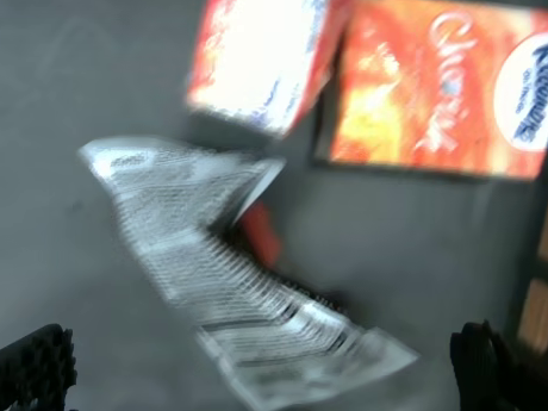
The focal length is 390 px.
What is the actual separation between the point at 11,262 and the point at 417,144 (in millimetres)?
161

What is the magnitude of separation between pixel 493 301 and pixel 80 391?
18.7cm

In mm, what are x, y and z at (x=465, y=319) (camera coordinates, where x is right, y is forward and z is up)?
(86, 174, -51)

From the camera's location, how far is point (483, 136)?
130 mm

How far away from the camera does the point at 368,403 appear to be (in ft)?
0.592

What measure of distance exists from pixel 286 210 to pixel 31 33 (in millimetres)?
113

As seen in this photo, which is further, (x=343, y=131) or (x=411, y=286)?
(x=411, y=286)

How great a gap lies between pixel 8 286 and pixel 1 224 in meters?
0.026

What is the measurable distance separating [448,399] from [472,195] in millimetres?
98

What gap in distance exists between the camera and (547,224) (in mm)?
150

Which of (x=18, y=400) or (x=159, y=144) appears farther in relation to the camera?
(x=159, y=144)

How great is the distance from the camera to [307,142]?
151 mm

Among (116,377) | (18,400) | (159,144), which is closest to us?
(18,400)

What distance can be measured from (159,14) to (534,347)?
0.191 m

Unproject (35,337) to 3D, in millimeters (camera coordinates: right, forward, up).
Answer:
(-51, 81, -28)

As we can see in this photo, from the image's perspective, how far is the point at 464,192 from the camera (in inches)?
6.33

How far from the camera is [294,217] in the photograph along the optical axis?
0.158 meters

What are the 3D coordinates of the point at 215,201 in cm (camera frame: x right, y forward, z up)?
(-2.1, 13.6, 0.1)

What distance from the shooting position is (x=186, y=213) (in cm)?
13.7

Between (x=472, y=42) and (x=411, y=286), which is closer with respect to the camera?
(x=472, y=42)

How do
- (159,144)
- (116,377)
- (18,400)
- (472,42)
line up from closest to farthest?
(18,400) < (472,42) < (159,144) < (116,377)

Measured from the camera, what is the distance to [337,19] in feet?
0.391

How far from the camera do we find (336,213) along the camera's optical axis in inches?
6.25
